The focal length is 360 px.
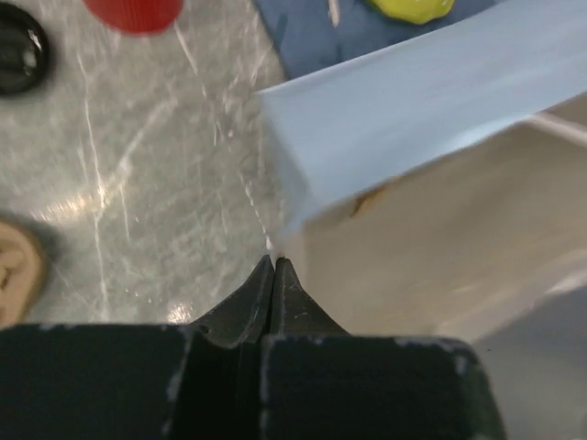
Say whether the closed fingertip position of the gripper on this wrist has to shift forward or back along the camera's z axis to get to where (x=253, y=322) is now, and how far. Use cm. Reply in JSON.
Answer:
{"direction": "back", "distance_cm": 6.8}

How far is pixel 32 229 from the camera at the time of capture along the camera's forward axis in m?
0.355

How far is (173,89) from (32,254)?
22.1cm

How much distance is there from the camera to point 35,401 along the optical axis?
0.030m

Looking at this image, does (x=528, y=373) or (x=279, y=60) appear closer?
(x=279, y=60)

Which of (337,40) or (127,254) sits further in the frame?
(337,40)

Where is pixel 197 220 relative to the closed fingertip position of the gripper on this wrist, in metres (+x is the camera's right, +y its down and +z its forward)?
(-0.102, -0.020, 0.260)

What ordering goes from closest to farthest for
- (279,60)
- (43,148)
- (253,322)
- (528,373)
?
1. (253,322)
2. (43,148)
3. (279,60)
4. (528,373)

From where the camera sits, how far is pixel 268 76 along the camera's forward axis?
0.438 meters

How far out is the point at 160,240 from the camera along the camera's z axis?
395mm

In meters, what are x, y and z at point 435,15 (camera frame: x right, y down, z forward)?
(0.203, -0.295, 0.505)

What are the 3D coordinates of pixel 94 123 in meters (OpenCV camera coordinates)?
(-0.207, -0.104, 0.374)

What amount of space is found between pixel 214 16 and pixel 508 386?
2.238 feet

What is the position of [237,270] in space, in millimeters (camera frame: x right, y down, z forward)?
(-65, 57, 424)

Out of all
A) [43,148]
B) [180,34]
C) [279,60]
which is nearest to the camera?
[43,148]

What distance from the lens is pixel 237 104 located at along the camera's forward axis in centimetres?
42.5

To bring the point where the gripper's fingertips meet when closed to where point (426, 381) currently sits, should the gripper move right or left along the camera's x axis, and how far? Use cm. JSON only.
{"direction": "right", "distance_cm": 1.7}

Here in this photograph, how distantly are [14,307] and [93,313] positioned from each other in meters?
0.083

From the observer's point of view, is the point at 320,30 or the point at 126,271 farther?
the point at 320,30

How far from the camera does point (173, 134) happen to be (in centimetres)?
40.1

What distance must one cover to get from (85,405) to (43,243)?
0.403 metres

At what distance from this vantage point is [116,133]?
381 millimetres

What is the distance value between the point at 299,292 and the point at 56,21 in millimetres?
421

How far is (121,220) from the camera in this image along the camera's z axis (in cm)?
38.2

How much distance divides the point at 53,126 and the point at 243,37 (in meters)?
0.232

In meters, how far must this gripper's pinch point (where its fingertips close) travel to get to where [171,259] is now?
0.282

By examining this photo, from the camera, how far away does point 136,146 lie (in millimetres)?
387
